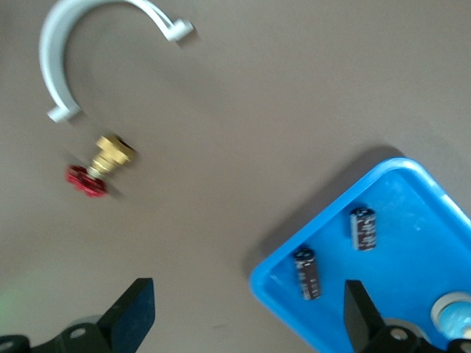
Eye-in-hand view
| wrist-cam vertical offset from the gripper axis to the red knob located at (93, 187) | 1.1 in up |
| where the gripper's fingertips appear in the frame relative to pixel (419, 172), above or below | below |
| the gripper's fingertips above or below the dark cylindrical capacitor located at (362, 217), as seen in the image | below |
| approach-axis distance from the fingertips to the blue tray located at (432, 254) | 9.9 in |
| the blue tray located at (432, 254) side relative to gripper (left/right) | right |
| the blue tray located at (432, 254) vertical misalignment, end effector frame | 2.5 in down |
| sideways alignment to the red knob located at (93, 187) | 8.0 in left |
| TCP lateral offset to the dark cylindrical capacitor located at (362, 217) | 4.7 in right |
